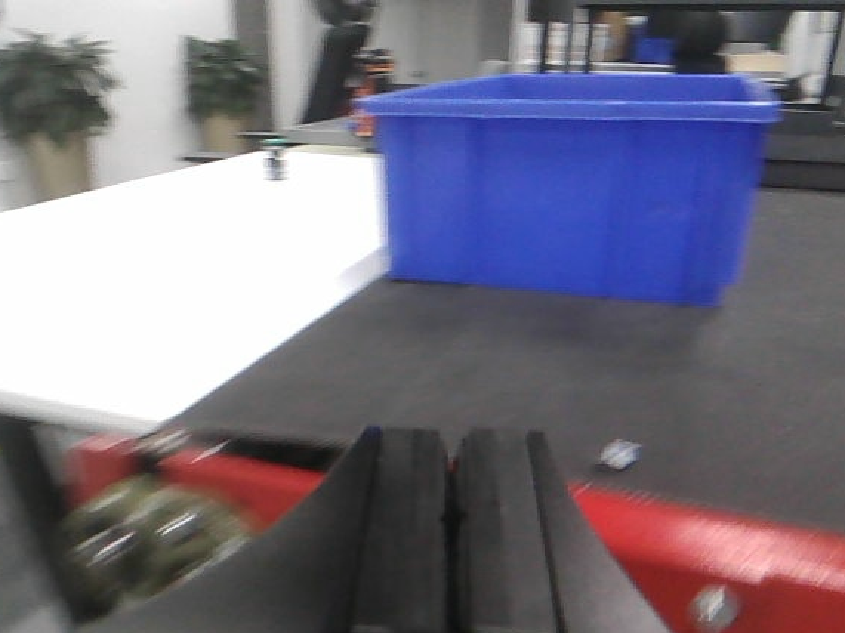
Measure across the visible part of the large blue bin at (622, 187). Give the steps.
True size ≈ 31.1 cm
Opposite edges: (386, 183), (753, 190)
Apparent size = √((753 - 386)² + (190 - 183)²) = 367 px
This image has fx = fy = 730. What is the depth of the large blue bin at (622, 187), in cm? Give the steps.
Distance = focal length × true size / apparent size = 730 × 31.1 / 367 = 61.9 cm
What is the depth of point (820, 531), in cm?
34.8
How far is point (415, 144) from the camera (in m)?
0.643
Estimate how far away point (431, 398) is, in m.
0.483
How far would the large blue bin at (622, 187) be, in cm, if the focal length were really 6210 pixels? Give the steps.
Distance = focal length × true size / apparent size = 6210 × 31.1 / 367 = 526.2 cm
